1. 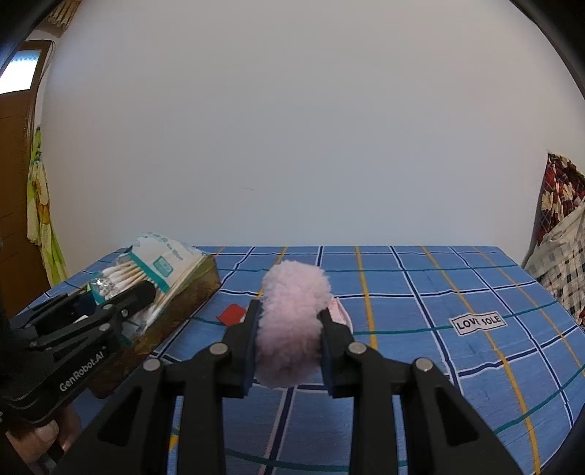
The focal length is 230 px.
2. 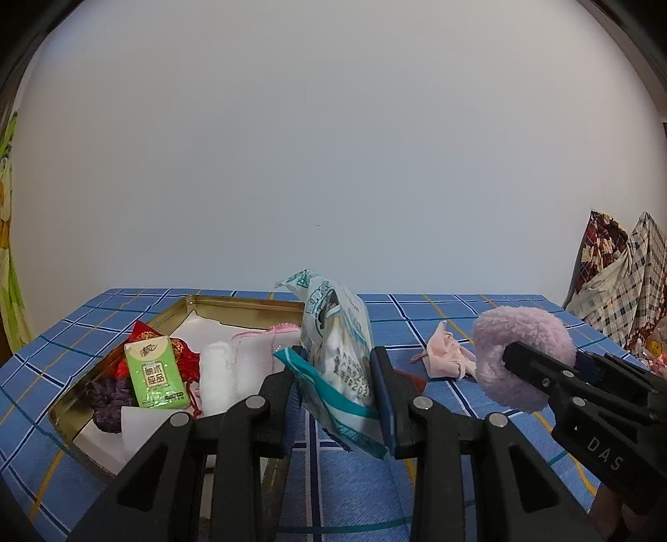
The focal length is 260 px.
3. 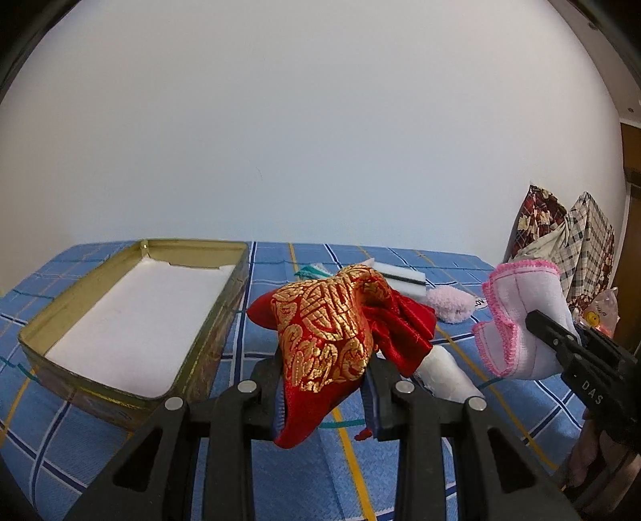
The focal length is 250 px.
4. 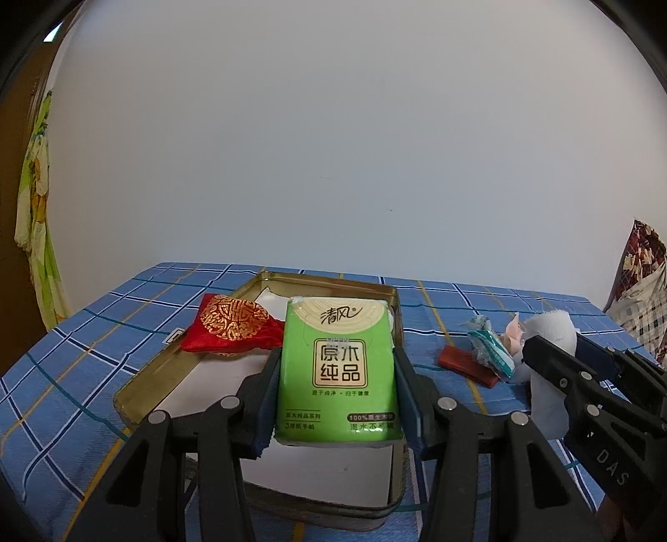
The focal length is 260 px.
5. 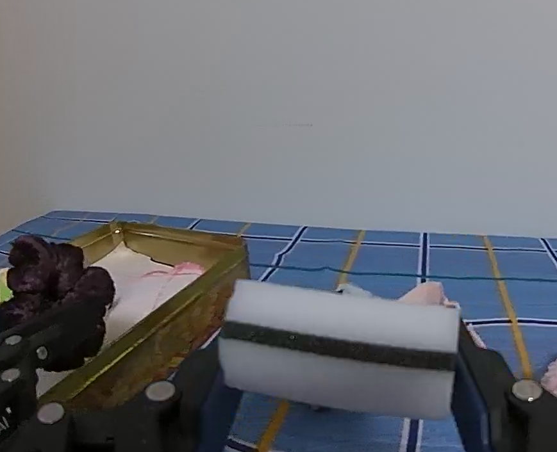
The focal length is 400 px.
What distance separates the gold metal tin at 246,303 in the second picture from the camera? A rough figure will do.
14 in.
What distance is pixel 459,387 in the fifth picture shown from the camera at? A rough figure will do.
3 in.
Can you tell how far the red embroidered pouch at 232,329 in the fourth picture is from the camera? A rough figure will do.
8 in.
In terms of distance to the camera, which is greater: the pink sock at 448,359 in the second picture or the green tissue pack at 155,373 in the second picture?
The pink sock.
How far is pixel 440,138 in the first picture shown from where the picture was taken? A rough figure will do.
14 in.
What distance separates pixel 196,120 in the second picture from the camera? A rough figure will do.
15 in.
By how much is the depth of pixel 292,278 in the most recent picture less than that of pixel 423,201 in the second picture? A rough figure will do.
3 in.
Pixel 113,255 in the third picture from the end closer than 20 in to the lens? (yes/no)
Yes.
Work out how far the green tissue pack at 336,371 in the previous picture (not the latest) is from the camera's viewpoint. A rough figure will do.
4 in.
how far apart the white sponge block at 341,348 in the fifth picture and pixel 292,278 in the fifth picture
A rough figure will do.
12 in.
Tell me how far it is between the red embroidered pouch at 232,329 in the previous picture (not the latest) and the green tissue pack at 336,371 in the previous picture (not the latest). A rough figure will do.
6 in.
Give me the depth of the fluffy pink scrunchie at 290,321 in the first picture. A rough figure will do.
4 in.
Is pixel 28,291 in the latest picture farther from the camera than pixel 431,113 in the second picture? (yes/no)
No.
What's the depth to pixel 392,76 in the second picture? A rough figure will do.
14 in.
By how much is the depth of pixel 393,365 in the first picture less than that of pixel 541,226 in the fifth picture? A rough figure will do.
14 in.
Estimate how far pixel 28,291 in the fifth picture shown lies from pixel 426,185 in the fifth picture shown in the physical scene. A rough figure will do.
17 in.
